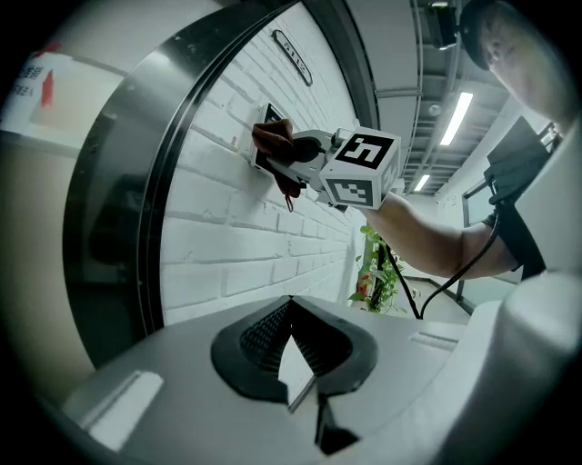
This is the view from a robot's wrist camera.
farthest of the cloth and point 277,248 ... Point 277,248
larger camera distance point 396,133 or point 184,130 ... Point 396,133
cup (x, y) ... Can't see any cup
